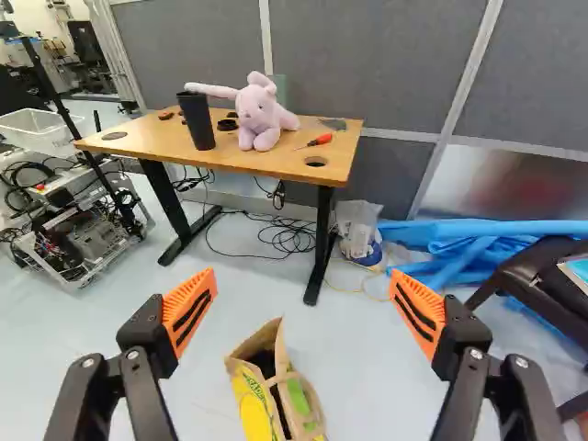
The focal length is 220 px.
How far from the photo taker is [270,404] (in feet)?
1.770

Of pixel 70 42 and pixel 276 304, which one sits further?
pixel 70 42

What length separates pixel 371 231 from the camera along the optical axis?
3.577 ft

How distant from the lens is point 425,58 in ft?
2.750

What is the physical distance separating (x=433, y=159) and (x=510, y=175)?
0.367 meters

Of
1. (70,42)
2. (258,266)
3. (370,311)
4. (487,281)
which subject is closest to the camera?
(487,281)

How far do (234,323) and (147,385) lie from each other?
98.1 cm

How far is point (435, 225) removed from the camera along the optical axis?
87.9 cm

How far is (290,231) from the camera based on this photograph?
4.679 feet

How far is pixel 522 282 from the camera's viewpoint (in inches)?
25.90

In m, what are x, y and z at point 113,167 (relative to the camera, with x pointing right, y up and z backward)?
(-0.960, 0.311, -1.097)

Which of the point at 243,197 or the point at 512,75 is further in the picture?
the point at 243,197

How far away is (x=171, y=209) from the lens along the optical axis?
1170 millimetres

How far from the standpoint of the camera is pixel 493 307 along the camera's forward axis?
3.460ft

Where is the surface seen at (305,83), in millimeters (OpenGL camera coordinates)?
(8, 655, -984)

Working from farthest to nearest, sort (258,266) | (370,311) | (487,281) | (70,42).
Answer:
1. (70,42)
2. (258,266)
3. (370,311)
4. (487,281)

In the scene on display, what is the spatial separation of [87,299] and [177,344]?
137.9 centimetres

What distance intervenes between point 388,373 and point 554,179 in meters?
1.153

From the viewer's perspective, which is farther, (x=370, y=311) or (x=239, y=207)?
(x=239, y=207)

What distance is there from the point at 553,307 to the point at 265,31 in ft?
4.472

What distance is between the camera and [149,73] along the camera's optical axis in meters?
1.098

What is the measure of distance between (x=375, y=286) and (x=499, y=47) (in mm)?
1078

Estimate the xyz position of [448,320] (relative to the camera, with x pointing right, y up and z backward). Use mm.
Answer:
(80, -50, -121)
